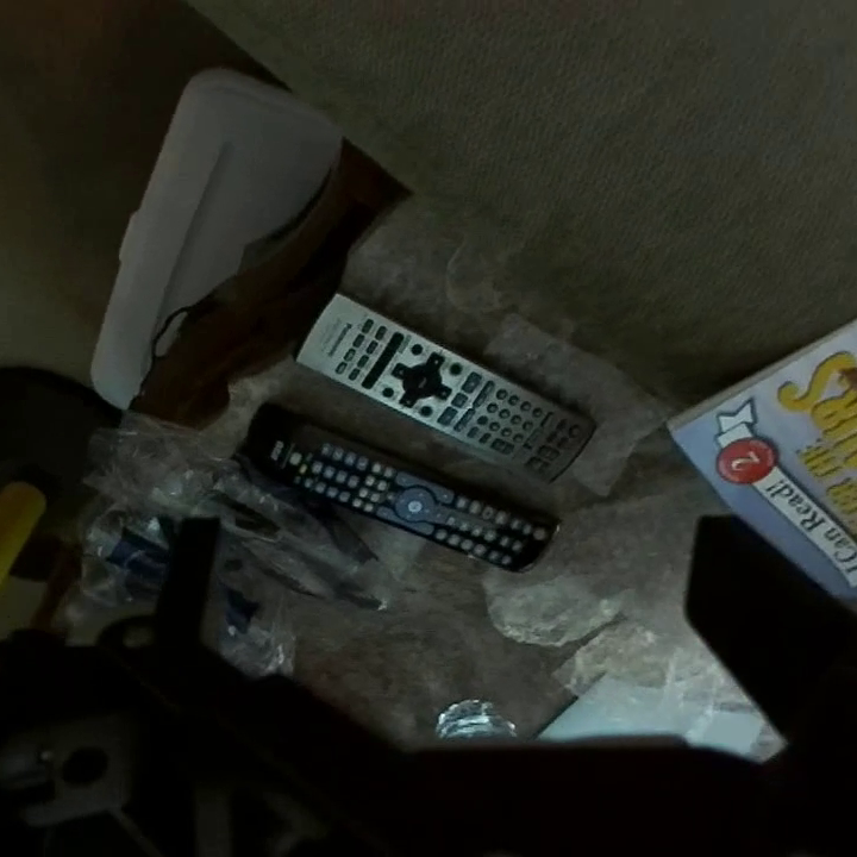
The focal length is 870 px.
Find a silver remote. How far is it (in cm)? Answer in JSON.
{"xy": [364, 349], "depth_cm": 51.4}
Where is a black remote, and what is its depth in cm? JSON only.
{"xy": [343, 471], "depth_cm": 55.3}
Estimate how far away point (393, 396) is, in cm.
52.8
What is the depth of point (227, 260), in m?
0.977
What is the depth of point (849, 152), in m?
0.336
